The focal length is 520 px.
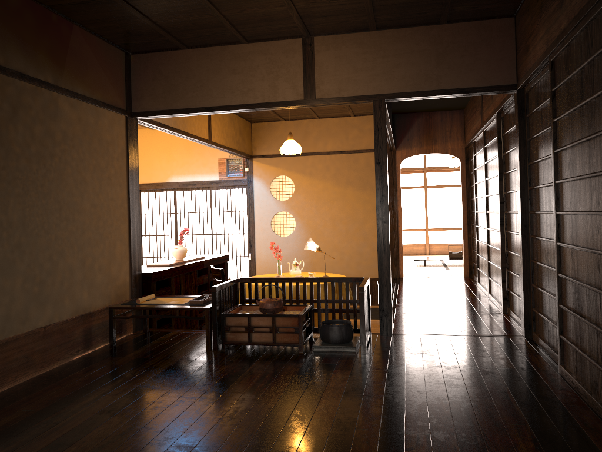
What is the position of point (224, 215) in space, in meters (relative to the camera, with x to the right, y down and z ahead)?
(-1.57, 0.09, 10.75)

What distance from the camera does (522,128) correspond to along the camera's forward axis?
4.20 m

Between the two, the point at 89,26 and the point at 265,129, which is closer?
the point at 89,26

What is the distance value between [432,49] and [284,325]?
2561 mm

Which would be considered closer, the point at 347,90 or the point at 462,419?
the point at 462,419

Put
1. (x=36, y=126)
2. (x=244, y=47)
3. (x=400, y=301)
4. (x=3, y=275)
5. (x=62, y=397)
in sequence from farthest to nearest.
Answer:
(x=400, y=301)
(x=244, y=47)
(x=36, y=126)
(x=3, y=275)
(x=62, y=397)

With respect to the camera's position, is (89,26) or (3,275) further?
(89,26)

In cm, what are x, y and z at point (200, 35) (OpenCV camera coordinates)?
(-86, -150, 447)

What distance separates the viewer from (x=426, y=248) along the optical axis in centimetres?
1220

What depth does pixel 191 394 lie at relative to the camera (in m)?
3.09

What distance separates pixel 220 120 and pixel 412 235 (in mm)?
10419

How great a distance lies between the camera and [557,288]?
3.26 m

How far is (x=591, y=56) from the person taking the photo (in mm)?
2565

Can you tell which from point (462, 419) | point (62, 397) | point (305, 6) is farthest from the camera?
point (305, 6)

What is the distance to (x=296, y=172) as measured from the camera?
28.1ft

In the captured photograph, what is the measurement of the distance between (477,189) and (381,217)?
304 cm

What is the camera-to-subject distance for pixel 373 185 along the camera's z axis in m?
8.31

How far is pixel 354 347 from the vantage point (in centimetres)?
393

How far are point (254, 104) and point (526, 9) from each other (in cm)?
229

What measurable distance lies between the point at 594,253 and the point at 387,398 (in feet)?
4.36

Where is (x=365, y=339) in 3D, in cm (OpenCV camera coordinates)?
(48, 95, 385)

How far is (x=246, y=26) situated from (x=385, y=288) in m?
2.47

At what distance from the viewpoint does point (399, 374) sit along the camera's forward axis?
132 inches
